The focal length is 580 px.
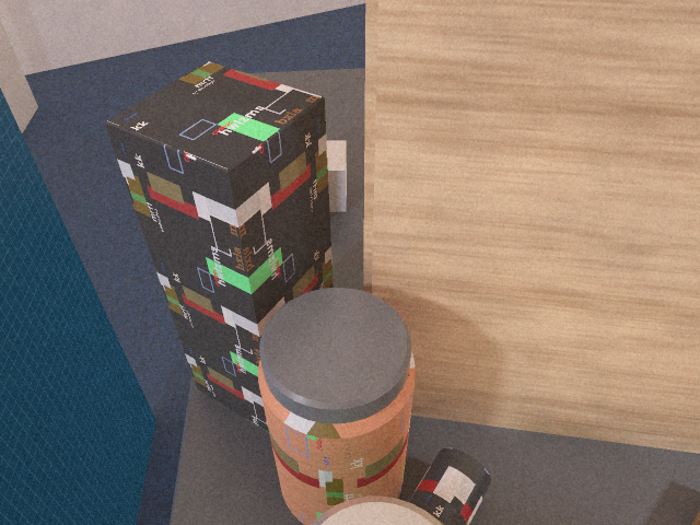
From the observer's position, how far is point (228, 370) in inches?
13.52

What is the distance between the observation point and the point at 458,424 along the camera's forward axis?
0.373 m

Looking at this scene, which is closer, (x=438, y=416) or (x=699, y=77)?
(x=699, y=77)

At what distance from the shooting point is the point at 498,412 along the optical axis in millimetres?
361

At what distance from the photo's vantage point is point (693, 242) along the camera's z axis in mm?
248

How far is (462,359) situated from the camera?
329 mm

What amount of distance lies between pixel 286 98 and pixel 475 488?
0.734ft

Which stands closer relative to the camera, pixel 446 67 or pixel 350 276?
pixel 446 67

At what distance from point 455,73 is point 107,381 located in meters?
0.963

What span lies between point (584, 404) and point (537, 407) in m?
0.026

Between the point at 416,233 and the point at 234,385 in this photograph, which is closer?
the point at 416,233

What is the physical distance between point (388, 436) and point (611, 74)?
0.170 meters

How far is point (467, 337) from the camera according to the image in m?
0.315

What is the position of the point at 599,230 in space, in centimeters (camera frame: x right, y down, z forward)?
(10.7, -1.4, 25.2)

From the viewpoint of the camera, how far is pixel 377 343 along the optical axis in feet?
0.833

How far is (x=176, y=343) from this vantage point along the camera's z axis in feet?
4.663

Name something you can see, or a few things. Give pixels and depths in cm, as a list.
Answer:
- jar (337,398): 23.4 cm
- battery (452,487): 31.1 cm
- box (229,213): 24.0 cm

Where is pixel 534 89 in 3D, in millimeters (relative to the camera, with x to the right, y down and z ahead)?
(67, -63, 212)
